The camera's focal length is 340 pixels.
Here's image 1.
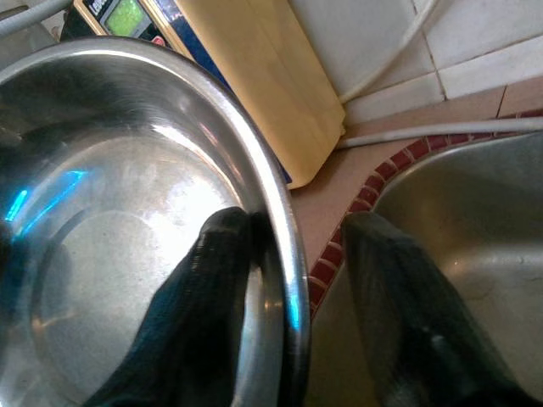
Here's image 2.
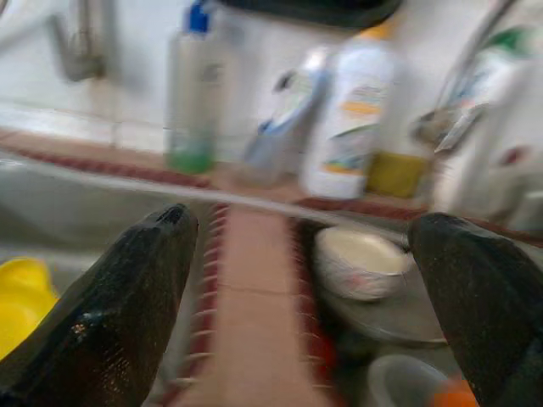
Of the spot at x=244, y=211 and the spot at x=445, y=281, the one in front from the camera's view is the spot at x=445, y=281.
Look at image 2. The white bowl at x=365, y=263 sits 39.0 centimetres from the camera.
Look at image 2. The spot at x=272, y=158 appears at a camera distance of 44.9 centimetres.
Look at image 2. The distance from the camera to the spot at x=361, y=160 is 45.6 centimetres.
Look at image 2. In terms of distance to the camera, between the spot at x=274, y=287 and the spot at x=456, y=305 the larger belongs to the spot at x=274, y=287.
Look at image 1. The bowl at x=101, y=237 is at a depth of 13.7 centimetres.
